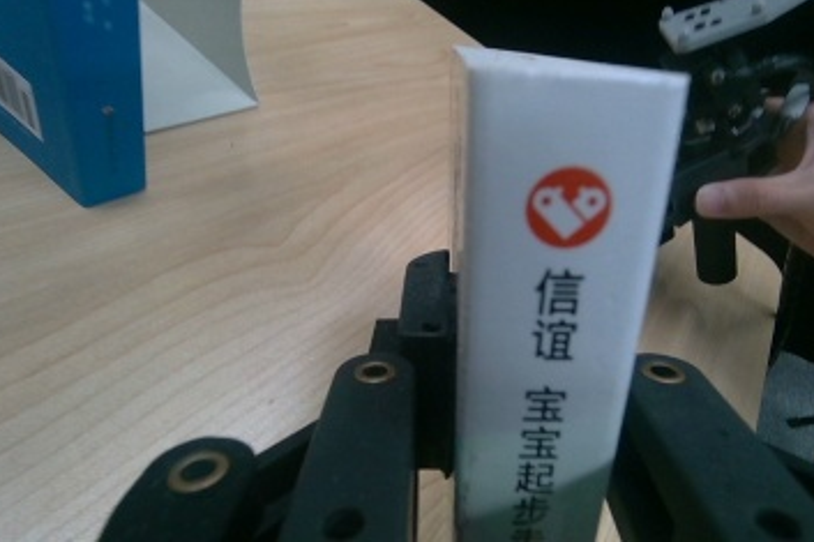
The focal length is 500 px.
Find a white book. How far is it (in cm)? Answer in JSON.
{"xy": [570, 121], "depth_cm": 4.9}
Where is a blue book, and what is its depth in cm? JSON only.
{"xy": [42, 42], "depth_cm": 16.6}
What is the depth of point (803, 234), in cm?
27.0
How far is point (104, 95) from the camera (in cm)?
18.5
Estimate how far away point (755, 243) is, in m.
0.47
